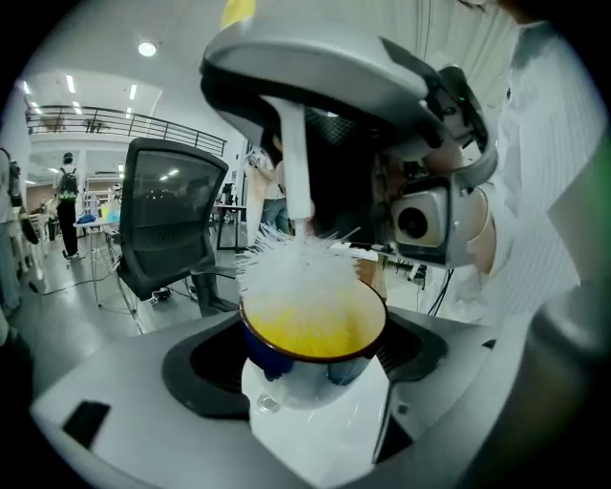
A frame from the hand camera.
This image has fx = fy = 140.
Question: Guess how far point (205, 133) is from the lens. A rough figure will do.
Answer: approx. 3898 millimeters

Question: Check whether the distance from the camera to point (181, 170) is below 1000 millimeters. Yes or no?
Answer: yes

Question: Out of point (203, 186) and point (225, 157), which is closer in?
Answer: point (203, 186)

